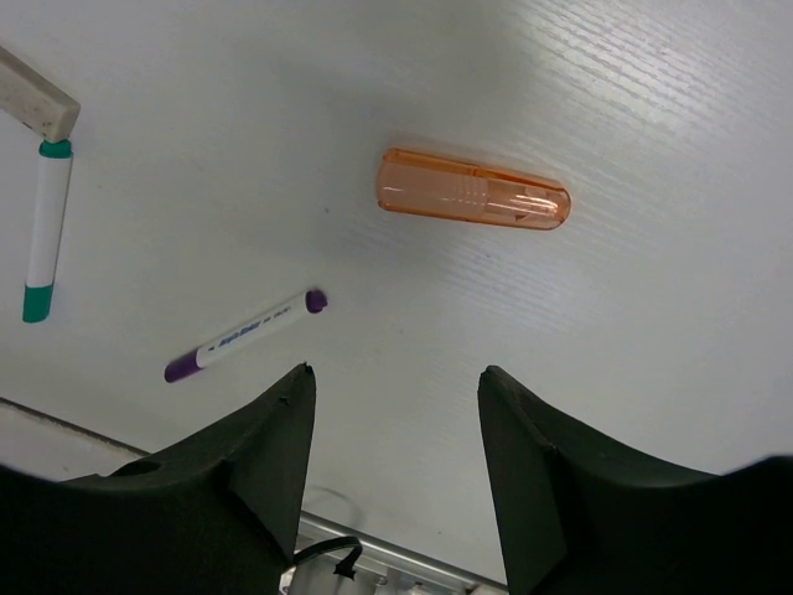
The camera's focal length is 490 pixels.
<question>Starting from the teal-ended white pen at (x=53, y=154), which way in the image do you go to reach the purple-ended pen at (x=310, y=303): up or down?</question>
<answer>Down.</answer>
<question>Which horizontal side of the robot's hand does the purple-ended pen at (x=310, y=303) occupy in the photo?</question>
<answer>Left.</answer>
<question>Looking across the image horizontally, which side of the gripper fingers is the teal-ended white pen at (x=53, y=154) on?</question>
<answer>Left.</answer>
